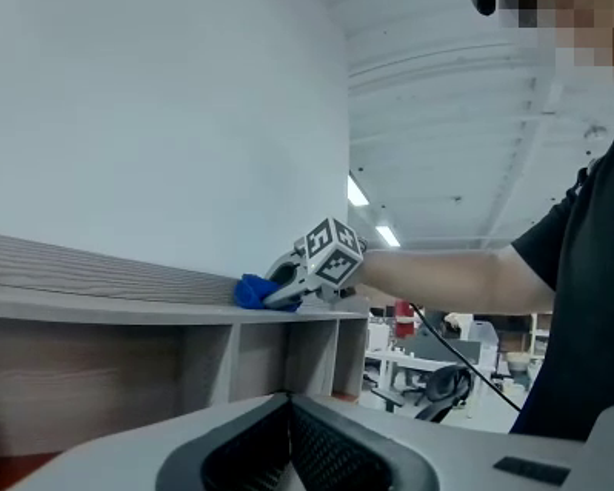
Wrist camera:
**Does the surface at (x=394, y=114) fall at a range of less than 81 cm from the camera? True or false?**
false

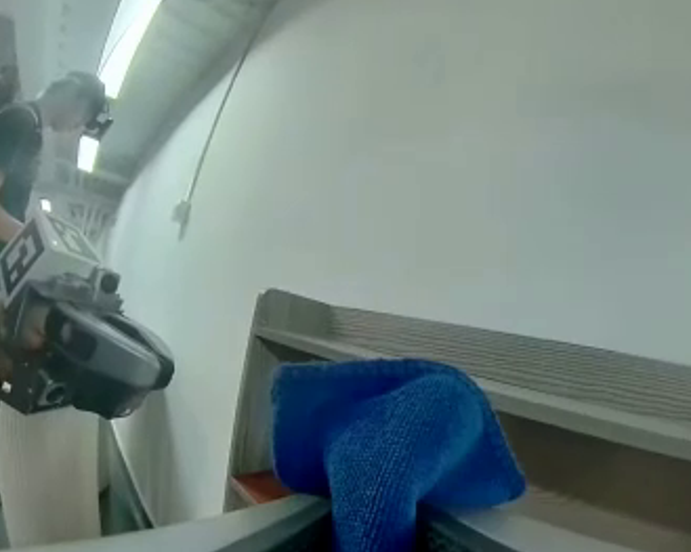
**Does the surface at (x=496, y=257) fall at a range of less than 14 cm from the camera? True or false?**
false

